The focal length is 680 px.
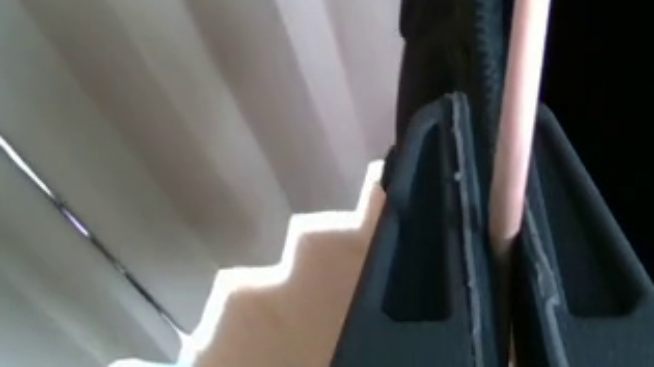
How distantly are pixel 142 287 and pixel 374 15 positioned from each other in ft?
2.147

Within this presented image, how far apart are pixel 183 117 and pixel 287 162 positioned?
0.279m

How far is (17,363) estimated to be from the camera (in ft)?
3.905

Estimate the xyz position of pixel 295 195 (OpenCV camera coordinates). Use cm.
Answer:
(-5.8, 2.5, 142.5)

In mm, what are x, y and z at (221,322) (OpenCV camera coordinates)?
(-206, 280, 1431)

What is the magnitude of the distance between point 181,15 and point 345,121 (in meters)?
0.453

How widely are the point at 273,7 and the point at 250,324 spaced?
0.644m

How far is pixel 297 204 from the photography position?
1.447 m

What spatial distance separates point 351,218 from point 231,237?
277 mm

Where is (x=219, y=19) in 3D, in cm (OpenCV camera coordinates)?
(-16.4, -25.7, 107.6)

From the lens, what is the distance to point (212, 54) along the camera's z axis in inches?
43.45

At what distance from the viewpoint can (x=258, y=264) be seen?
1467 mm

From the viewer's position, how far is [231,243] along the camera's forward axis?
1.377m

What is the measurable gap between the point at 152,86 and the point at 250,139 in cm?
23.8

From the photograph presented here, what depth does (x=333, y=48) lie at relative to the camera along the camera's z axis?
4.103ft

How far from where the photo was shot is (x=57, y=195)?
1.060 meters

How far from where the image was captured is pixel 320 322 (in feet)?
4.476

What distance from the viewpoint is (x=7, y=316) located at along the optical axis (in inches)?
44.15
